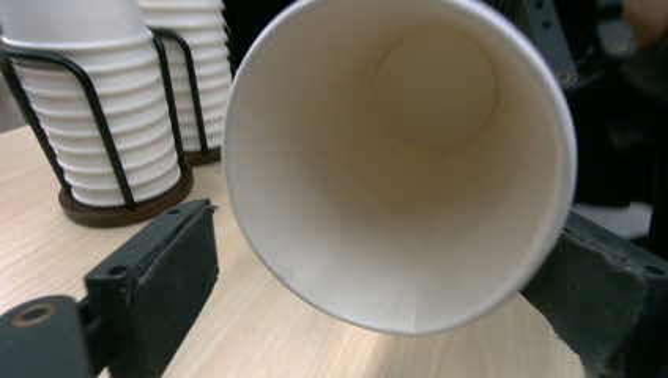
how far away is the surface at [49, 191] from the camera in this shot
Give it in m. 0.301
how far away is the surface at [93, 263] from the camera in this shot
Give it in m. 0.235
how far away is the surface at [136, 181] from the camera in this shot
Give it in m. 0.263
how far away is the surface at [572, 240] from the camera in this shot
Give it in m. 0.071
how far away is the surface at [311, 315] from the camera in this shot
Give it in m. 0.209
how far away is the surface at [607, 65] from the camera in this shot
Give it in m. 0.130
